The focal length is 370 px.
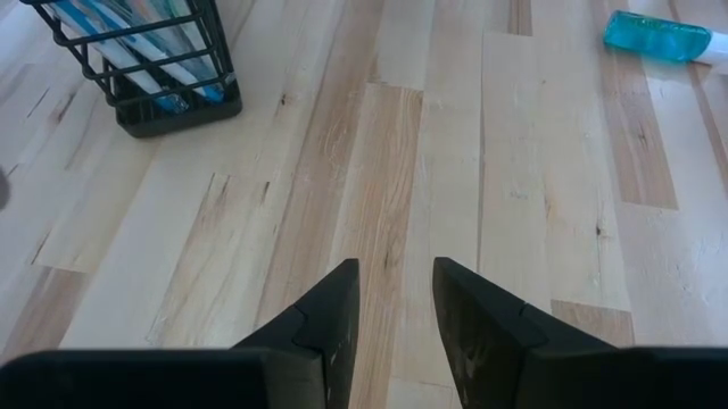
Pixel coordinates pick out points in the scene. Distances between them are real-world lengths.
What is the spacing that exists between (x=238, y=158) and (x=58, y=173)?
11.7 cm

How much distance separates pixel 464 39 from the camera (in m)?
0.308

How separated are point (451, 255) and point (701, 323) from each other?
14.6 centimetres

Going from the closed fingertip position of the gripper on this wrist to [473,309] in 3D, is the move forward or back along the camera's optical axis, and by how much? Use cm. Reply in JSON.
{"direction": "back", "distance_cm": 3.4}

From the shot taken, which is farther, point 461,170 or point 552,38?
point 552,38

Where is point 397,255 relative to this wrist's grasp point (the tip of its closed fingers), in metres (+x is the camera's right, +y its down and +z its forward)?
(0.009, 0.009, 0.113)

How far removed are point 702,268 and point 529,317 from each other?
235 mm

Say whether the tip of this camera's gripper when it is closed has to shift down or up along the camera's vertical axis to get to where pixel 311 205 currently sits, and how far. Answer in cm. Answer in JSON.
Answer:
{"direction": "up", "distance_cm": 2.1}

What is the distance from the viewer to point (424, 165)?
25.1cm

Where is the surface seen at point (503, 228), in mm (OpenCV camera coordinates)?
(86, 13, 232)

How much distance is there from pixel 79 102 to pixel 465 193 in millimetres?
285

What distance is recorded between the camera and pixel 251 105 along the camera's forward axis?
0.888 ft

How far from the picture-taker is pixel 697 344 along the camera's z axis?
20.4 centimetres

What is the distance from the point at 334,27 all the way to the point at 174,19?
14.9cm

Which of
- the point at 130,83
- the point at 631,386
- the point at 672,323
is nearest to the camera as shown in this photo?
the point at 631,386

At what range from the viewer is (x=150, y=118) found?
0.244m

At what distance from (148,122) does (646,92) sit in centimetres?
37.0

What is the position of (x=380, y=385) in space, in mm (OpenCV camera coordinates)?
(7, 92, 191)

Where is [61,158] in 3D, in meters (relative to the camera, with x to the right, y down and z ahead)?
(-0.205, -0.033, 0.245)

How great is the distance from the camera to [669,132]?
0.888ft

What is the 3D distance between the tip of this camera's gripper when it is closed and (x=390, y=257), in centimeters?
11.3

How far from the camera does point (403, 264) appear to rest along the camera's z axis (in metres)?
0.220

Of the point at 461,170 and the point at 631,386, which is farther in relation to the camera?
the point at 461,170

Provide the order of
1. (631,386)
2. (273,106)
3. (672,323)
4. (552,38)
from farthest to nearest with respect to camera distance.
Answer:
(552,38) > (273,106) > (672,323) > (631,386)

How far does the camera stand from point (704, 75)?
29.7cm

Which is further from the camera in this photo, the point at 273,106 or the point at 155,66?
the point at 273,106

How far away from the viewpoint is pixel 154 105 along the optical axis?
24.4 centimetres
